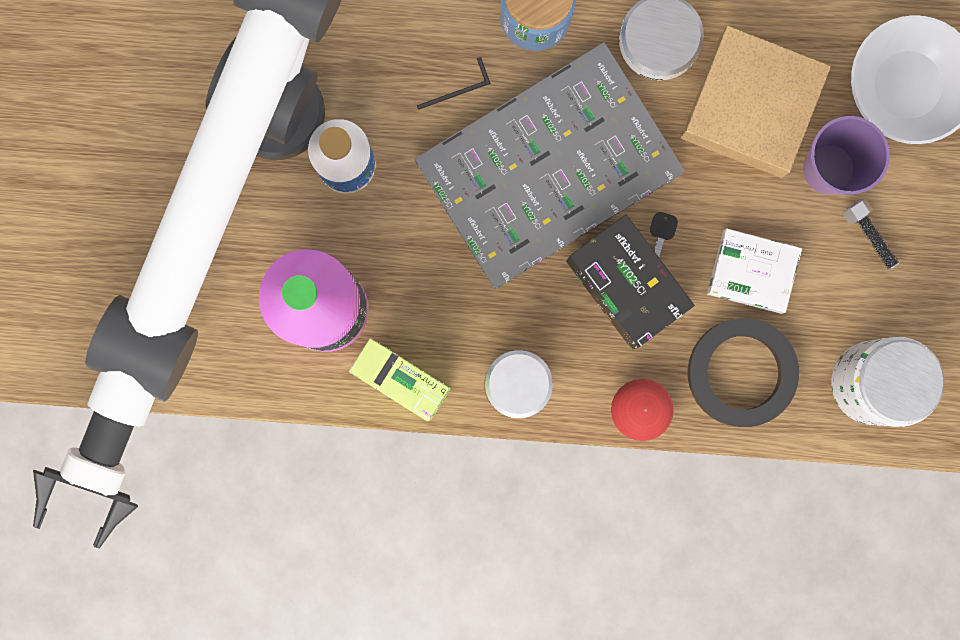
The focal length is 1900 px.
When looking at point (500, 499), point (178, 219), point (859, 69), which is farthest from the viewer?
point (500, 499)

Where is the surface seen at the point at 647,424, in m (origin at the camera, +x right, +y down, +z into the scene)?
(0.168, 0.105, 1.908)

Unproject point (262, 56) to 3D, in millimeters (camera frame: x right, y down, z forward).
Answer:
(-199, -241, 1738)

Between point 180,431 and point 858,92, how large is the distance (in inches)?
51.40

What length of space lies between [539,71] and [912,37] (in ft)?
1.273

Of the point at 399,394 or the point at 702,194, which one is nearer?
the point at 399,394

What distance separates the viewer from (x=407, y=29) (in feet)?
6.494

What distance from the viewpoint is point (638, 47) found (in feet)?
6.379

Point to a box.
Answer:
(755, 102)

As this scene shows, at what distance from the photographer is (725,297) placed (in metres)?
1.950

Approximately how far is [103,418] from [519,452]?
1.120 metres

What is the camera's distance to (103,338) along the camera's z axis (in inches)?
71.35

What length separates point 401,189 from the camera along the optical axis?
6.471 ft

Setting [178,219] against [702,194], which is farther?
[702,194]

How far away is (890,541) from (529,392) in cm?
120.1

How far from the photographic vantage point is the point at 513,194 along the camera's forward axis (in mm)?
1947

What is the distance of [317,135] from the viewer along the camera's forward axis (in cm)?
183.9

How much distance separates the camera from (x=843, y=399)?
1.914m
